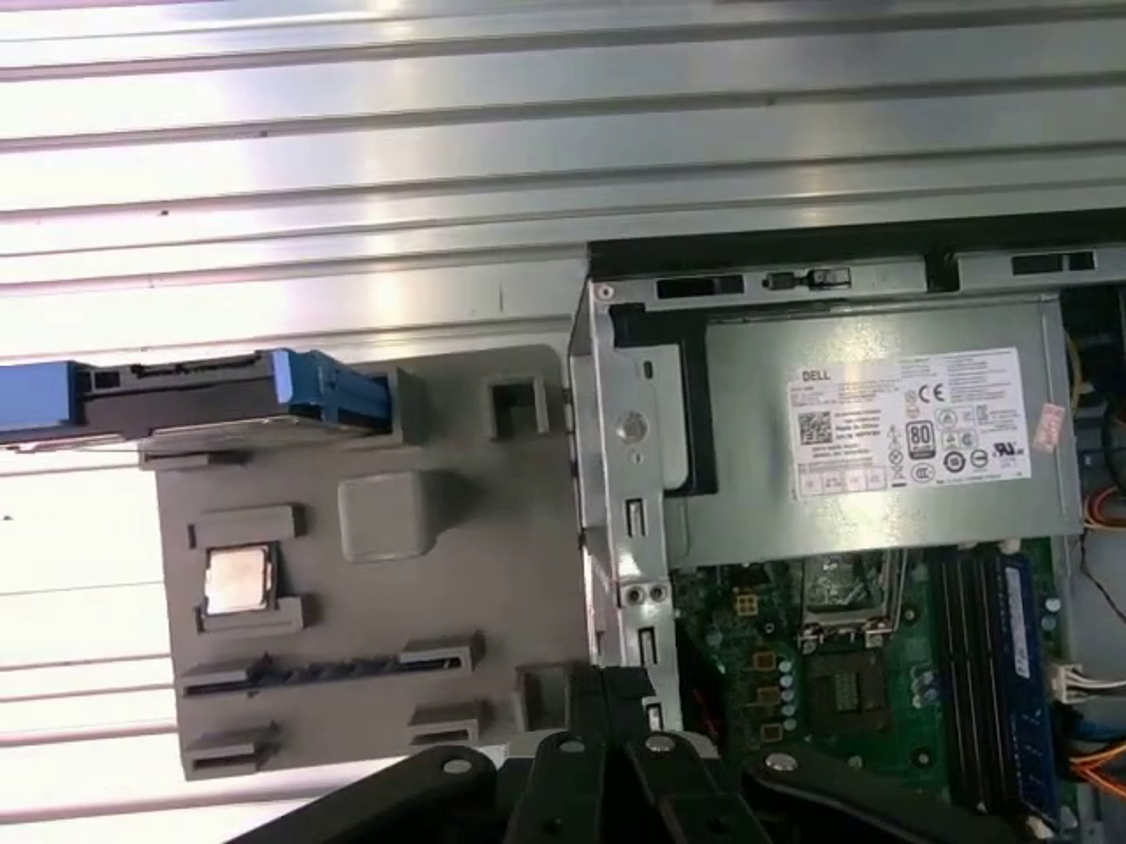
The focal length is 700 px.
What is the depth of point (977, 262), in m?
0.216
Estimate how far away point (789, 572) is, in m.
0.357
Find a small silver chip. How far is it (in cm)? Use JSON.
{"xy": [240, 572], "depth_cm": 35.6}
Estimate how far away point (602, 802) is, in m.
0.097
